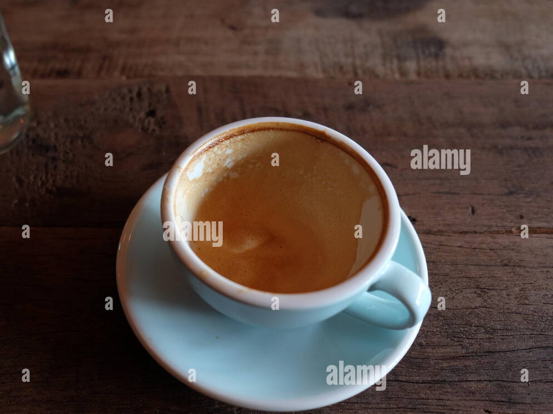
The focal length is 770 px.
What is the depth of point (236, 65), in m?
0.481
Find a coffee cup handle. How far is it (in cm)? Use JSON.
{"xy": [390, 309], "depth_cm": 32.6}
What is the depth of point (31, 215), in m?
0.411
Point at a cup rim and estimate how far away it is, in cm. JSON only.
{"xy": [266, 295], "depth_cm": 30.2}
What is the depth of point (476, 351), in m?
0.361
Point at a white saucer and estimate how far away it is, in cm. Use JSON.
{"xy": [239, 344], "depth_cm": 33.8}
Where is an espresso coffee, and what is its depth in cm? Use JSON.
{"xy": [283, 207], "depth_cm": 38.3}
